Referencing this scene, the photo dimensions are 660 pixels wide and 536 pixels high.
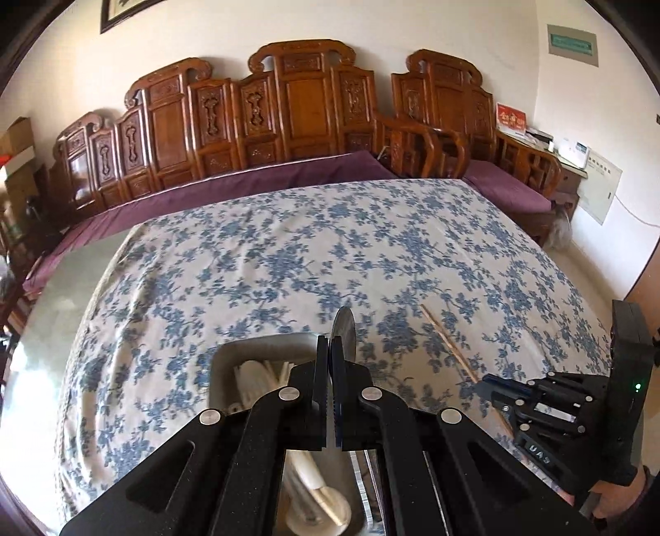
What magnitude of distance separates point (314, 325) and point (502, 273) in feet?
1.109

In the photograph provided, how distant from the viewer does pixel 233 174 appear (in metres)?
1.045

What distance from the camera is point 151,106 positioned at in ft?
2.689

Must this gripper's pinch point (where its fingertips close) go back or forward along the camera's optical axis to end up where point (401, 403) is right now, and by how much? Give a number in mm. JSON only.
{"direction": "back", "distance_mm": 57}

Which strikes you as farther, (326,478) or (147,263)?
(147,263)

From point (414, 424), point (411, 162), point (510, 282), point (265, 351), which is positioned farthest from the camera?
point (411, 162)

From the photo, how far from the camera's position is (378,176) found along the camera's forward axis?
93.3cm

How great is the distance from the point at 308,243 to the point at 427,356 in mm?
275

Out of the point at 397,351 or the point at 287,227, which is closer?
the point at 397,351

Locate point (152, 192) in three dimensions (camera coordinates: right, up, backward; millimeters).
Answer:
(-950, 471, -1055)

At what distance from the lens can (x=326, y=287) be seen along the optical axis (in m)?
0.365

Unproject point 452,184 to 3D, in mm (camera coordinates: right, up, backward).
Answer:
(364, 286, -649)

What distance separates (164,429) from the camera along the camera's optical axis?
21.1 cm

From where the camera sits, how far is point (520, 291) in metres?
0.344

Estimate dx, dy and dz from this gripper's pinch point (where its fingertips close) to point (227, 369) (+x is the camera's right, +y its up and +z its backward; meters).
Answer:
(-0.108, -0.059, -0.112)

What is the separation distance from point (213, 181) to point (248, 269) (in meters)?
0.857

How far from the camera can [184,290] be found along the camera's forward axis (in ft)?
1.218

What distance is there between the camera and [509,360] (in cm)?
26.1

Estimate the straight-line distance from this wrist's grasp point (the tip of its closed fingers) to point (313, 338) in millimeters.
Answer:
120

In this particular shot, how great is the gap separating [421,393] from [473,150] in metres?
1.513

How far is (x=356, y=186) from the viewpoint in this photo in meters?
0.618

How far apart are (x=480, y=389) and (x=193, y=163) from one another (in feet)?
4.471

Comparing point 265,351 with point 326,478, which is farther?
point 265,351

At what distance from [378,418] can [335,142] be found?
1.272m

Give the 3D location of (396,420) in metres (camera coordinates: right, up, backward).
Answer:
(0.020, -0.042, -0.067)

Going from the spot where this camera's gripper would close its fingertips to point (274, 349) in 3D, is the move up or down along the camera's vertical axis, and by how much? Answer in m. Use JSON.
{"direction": "down", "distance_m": 0.038}

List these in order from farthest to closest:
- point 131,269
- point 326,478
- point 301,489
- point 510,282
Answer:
point 131,269 → point 510,282 → point 326,478 → point 301,489
